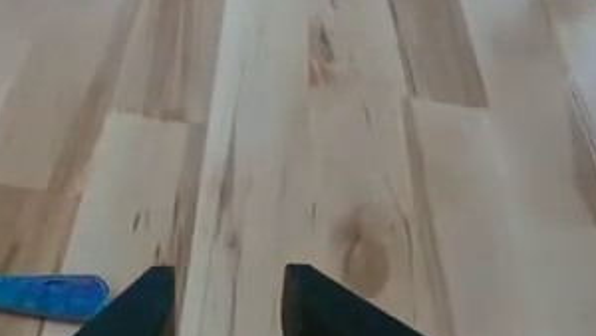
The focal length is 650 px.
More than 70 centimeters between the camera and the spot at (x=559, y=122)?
no
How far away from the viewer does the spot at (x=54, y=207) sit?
Maybe 23.1 centimeters.
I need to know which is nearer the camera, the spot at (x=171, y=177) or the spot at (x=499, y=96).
The spot at (x=171, y=177) is closest.
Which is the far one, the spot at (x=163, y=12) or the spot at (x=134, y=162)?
the spot at (x=163, y=12)
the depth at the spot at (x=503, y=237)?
It's roughly 27.7 centimeters from the lens.
